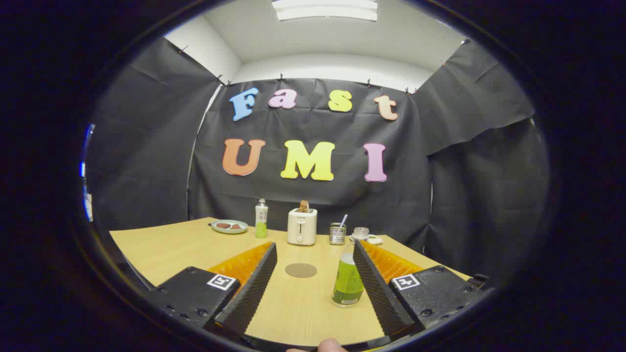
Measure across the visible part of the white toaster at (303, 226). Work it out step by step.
Physical size ~ 11.8 cm
Edge pixels: (287, 226), (316, 227)
Size in the image = sqrt((316 - 287)**2 + (227 - 226)**2) = 29 px
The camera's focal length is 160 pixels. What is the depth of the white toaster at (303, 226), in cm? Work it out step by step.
Distance = focal length * physical size / size in the image = 160 * 11.8 / 29 = 65.1 cm
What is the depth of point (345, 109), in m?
1.078
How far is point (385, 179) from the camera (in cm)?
94.8
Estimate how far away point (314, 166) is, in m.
0.986
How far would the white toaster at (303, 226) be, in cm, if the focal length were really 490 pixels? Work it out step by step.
Distance = focal length * physical size / size in the image = 490 * 11.8 / 29 = 199.4 cm
